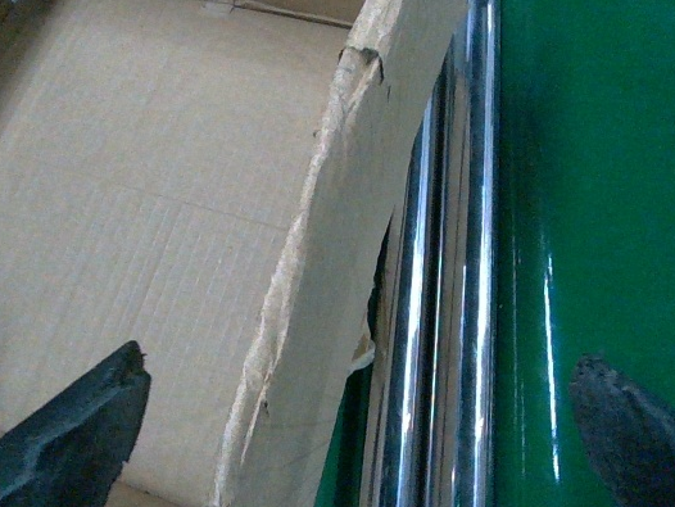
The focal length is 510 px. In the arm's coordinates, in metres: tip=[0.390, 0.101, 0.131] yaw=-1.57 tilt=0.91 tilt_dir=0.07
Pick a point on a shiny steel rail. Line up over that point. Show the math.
Shiny steel rail: at (451, 285)
Going straight down, the gripper lands at: (359, 415)
Offset right in the image ≈ 0.052 m
Offset up in the image ≈ 0.070 m
Image right, in the arm's axes = (cos(yaw), sin(yaw)) = (cos(-1.57), sin(-1.57)) = (0.001, -1.000)
Image up, in the arm's axes = (-sin(yaw), cos(yaw)) = (1.000, 0.001)
Move = offset right × image right + offset up × image up = 0.052 × (0.001, -1.000) + 0.070 × (1.000, 0.001) = (0.070, -0.052) m
Goal = tip + move = (0.390, 0.101) + (0.070, -0.052) = (0.460, 0.049) m
Distance to move = √(0.070² + (-0.052)²) = 0.087 m
Lined up already (within 0.02 m)? 0.087 ≥ 0.02, so no
